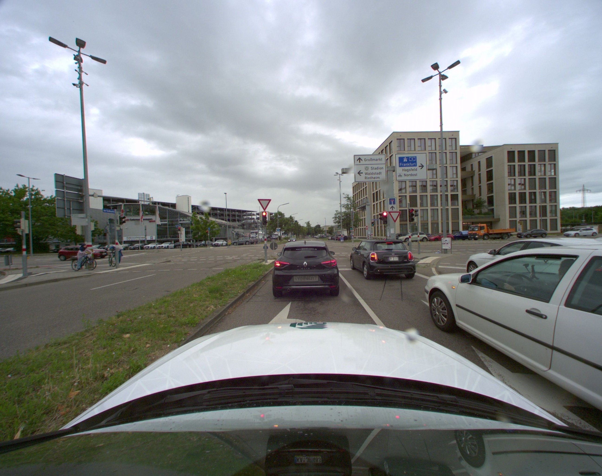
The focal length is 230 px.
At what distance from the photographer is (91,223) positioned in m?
16.1

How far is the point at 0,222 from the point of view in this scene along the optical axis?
136ft

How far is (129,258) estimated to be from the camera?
22969 millimetres

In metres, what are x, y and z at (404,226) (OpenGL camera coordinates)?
(24.84, 2.47, -56.40)

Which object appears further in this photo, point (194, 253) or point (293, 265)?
point (194, 253)

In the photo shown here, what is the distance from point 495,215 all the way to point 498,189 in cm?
702

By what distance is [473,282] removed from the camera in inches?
118

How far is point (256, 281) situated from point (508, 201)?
2895 inches

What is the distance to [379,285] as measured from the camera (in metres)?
7.11

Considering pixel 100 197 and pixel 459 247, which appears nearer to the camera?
pixel 100 197

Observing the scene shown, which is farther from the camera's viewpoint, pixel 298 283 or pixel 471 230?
pixel 471 230

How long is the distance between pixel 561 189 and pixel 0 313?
9099 cm

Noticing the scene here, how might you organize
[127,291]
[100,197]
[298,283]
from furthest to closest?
[100,197] > [127,291] > [298,283]

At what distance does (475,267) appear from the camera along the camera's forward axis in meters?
3.01

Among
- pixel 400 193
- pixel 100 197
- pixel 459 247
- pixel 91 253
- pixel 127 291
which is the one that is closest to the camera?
pixel 127 291

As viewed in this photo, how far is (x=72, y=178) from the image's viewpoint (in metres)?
15.7

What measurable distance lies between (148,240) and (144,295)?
64.4 meters

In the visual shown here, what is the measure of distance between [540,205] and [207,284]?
81512mm

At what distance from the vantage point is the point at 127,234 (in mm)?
59748

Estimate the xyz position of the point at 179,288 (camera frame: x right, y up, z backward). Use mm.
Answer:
(-3888, -1573, -6947)

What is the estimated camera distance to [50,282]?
926 cm

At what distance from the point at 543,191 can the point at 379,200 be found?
40.0 meters

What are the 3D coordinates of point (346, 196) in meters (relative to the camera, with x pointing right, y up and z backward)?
(10.59, 10.15, -57.21)
